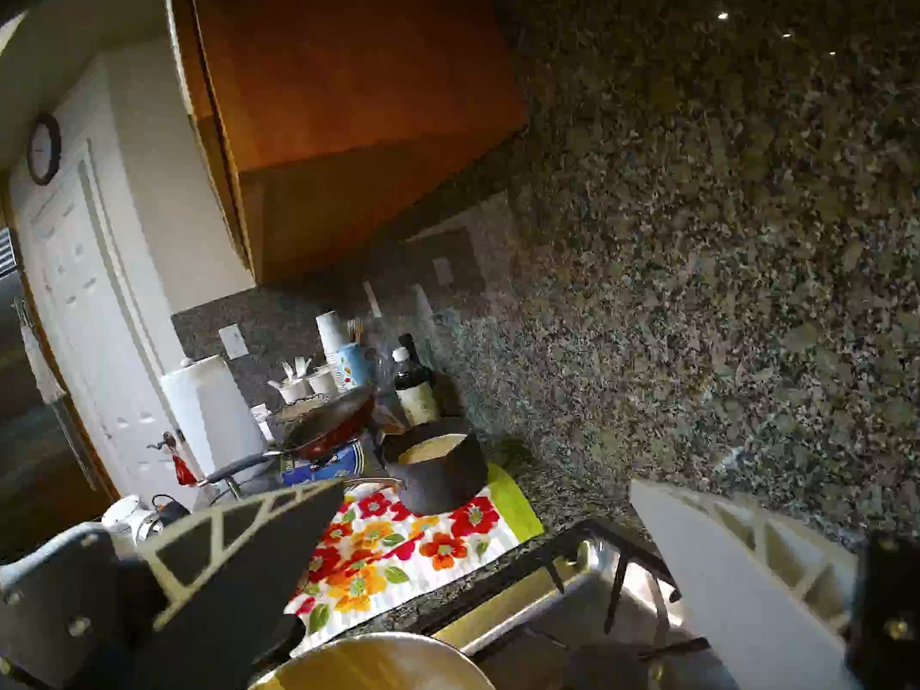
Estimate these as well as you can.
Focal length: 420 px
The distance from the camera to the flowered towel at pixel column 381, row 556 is five hundred forty-one millimetres.
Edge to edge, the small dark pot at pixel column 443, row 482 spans one hundred twenty-eight millimetres.
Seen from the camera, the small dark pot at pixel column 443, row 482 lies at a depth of five hundred ninety millimetres.
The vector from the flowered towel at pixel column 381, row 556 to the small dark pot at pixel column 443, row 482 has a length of one hundred twenty-eight millimetres.
